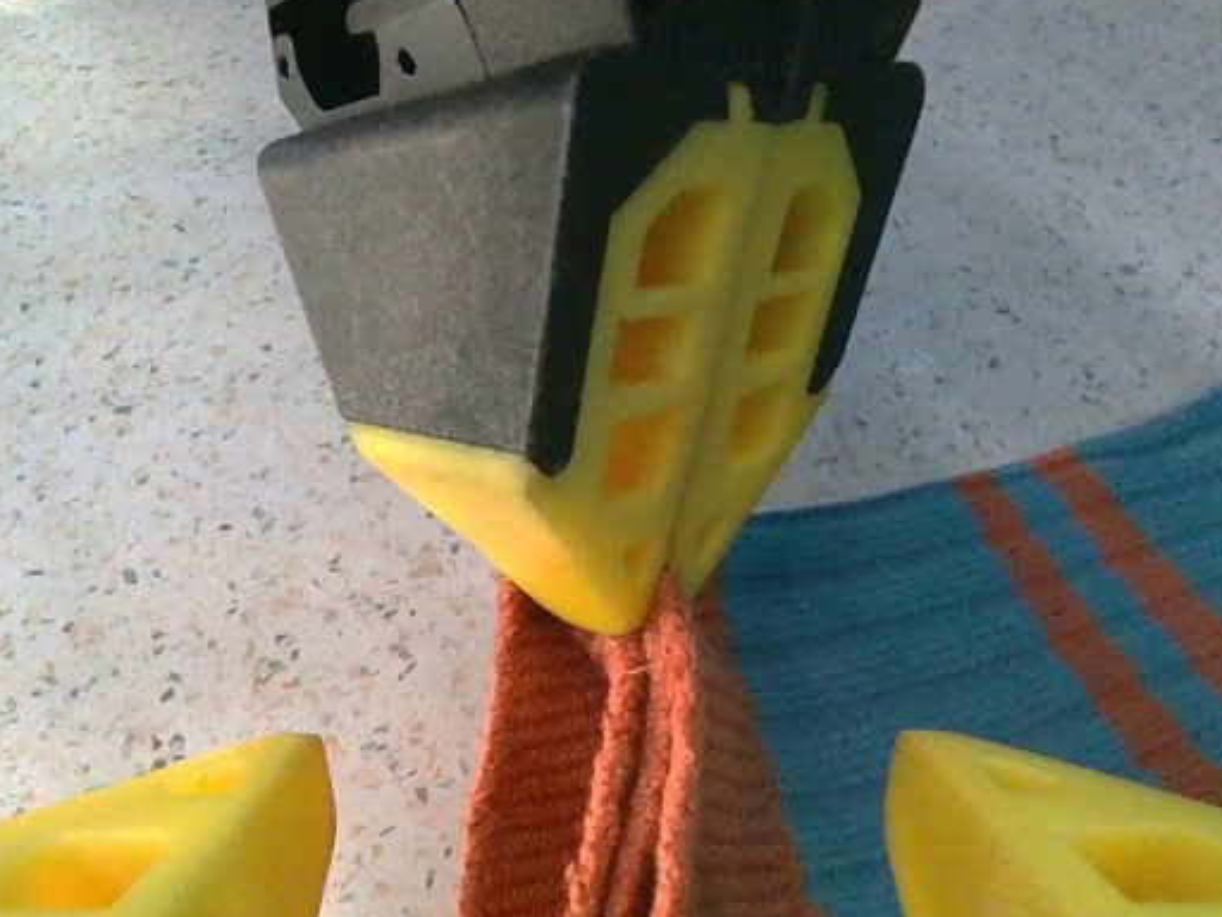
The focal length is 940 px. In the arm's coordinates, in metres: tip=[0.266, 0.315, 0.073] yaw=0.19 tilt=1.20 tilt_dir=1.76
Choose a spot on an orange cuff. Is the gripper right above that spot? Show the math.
Orange cuff: at (638, 856)
Where the gripper would land: (606, 838)
Error right in the image: about 0.004 m
Error up in the image: about -0.002 m
Image right, in the arm's axes = (cos(yaw), sin(yaw)) = (cos(0.19), sin(0.19)) = (0.982, 0.189)
Image up, in the arm's axes = (-sin(yaw), cos(yaw)) = (-0.189, 0.982)
Move = error right * image right + error up * image up = 0.004 * (0.982, 0.189) + (-0.002) * (-0.189, 0.982) = (0.004, -0.001) m
Goal = tip + move = (0.266, 0.315) + (0.004, -0.001) = (0.270, 0.314) m
Distance to move = sqrt(0.004^2 + (-0.001)^2) = 0.004 m
Lined up (within 0.02 m)? 0.004 < 0.02, so yes
